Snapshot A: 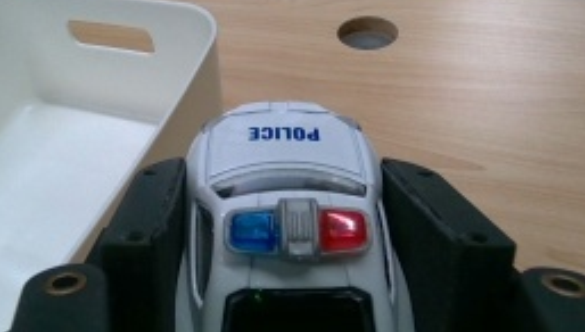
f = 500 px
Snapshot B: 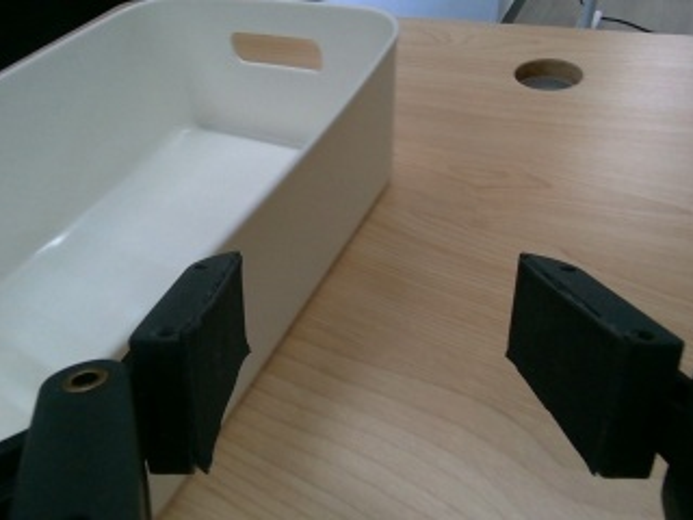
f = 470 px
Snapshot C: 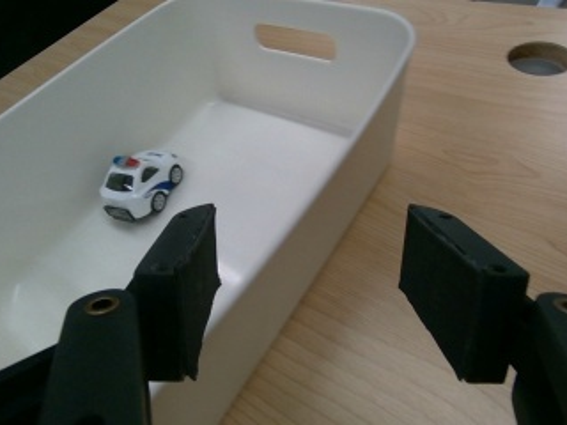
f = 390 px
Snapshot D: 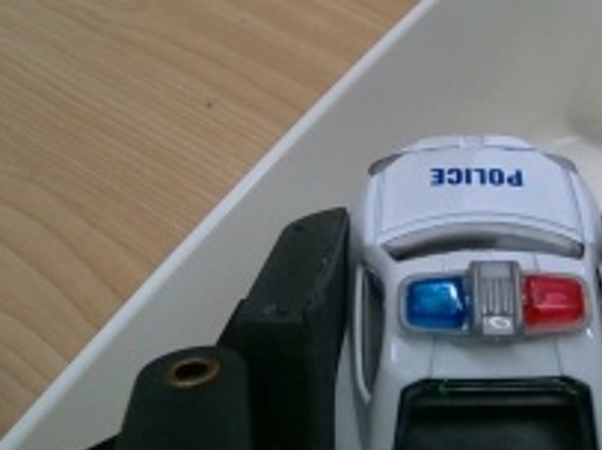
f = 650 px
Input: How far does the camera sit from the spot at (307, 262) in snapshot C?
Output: 19.5 cm
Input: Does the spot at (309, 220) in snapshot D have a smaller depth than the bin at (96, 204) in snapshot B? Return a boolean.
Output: true
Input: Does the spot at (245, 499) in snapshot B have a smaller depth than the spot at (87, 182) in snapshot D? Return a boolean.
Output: true
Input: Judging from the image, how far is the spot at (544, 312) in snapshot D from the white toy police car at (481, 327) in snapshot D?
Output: 0.8 cm
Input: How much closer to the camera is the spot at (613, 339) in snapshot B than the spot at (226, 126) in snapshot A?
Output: 2.9 cm
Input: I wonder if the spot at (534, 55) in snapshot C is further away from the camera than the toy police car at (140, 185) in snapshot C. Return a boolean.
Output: true
